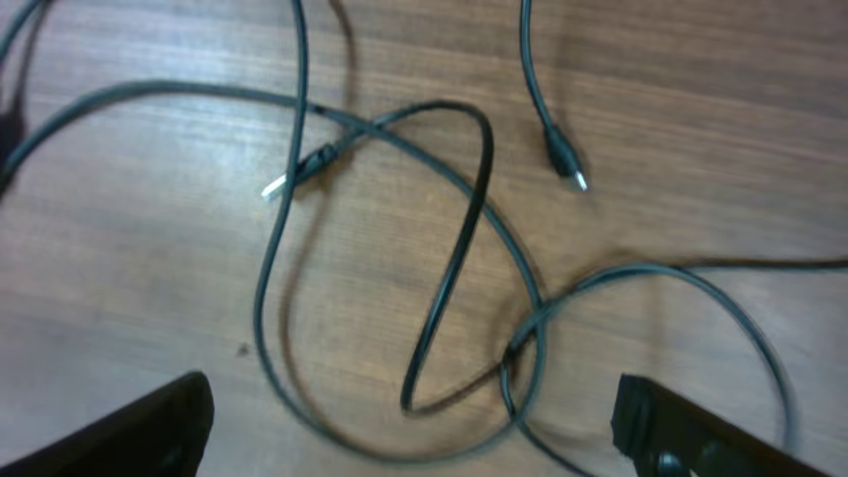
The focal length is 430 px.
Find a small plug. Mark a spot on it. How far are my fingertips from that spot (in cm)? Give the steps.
Where the fingertips would meet: pixel (418, 395), depth ~ 9.5 cm
Small plug: pixel (563, 158), depth ~ 17.3 cm
Forward = object depth - fingertip depth = 17.3 - 9.5 = 7.8 cm
Right of the fingertips ~ 5.8 cm
Down from the fingertips ~ -6.7 cm
Distance = sqrt(forward**2 + right**2 + down**2) = sqrt(7.8**2 + 5.8**2 + (-6.7)**2) = 11.8 cm
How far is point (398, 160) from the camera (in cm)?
18.4
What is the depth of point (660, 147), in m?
0.170
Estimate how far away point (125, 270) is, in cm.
20.8
